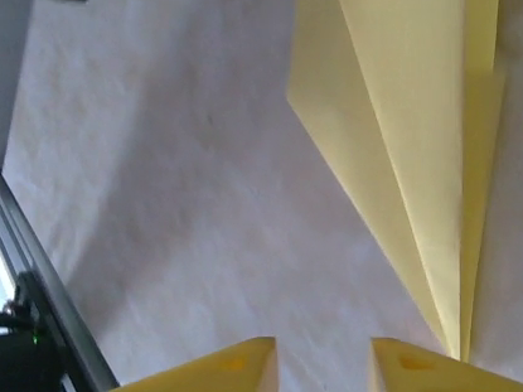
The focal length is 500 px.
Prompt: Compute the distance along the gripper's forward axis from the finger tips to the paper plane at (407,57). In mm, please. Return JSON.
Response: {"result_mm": 105}

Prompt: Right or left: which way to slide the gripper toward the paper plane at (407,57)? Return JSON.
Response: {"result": "right"}

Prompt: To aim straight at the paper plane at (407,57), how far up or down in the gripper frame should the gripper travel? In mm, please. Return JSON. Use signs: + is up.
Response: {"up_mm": 34}

